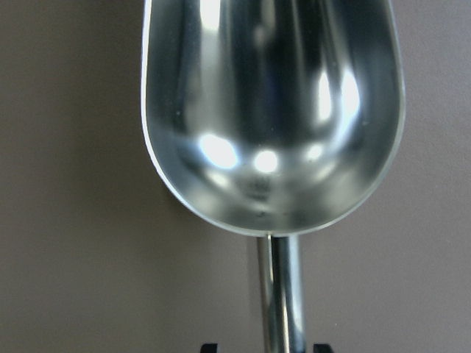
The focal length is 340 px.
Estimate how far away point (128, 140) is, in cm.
16.6
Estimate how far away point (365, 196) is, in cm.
15.2
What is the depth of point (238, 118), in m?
0.156
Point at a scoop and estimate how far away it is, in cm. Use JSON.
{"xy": [274, 97], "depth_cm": 15.6}
